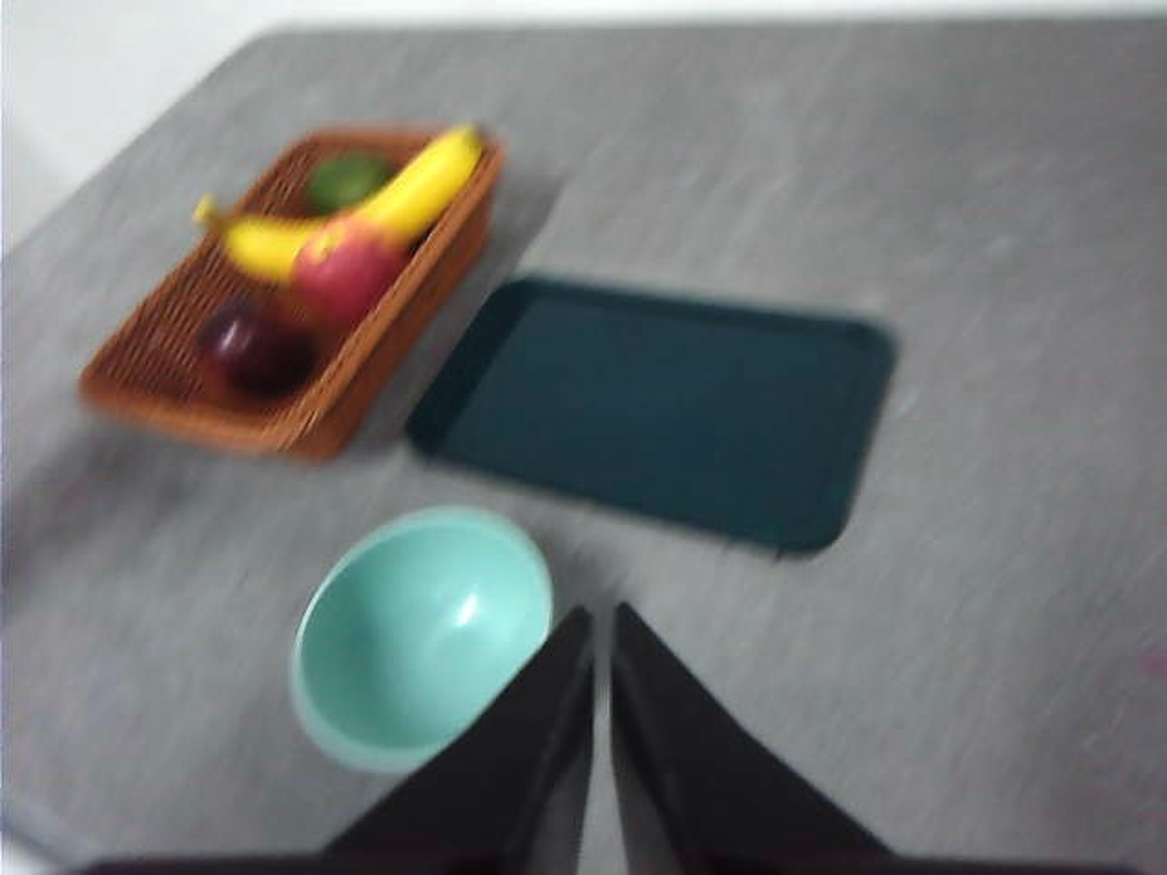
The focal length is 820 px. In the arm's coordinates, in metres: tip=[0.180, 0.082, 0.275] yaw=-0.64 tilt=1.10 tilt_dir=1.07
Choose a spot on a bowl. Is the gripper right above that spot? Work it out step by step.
Bowl: pixel (431, 611)
Going straight down, the gripper lands: below the image
Error right in the image ≈ -0.155 m
Error up in the image ≈ 0.149 m
Image right, in the arm's axes = (cos(yaw), sin(yaw)) = (cos(-0.64), sin(-0.64)) = (0.802, -0.597)
Image up, in the arm's axes = (-sin(yaw), cos(yaw)) = (0.597, 0.802)
Move = error right · image right + error up · image up = -0.155 · (0.802, -0.597) + 0.149 · (0.597, 0.802) = (-0.035, 0.212) m
New position = tip + move = (0.180, 0.082) + (-0.035, 0.212) = (0.145, 0.294) m
Distance to move = √((-0.035)² + 0.212²) = 0.215 m
Lined up (within 0.02 m)? 0.215 ≥ 0.02, so no
